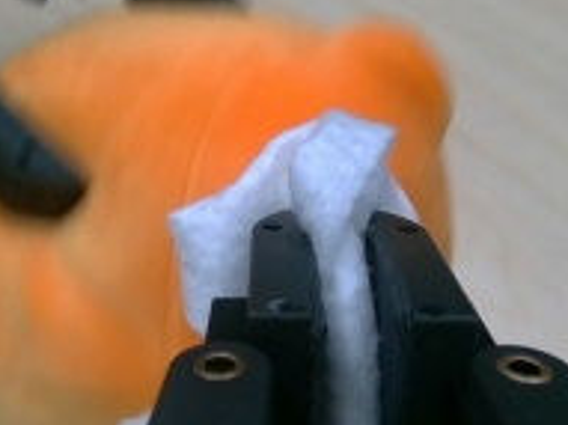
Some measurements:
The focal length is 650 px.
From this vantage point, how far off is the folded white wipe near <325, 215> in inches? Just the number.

3.7

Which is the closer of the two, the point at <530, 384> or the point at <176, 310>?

point at <530, 384>

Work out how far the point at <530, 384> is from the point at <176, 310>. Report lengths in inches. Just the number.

2.3

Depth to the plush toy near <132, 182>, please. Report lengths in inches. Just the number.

5.0

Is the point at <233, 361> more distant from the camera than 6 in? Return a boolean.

False

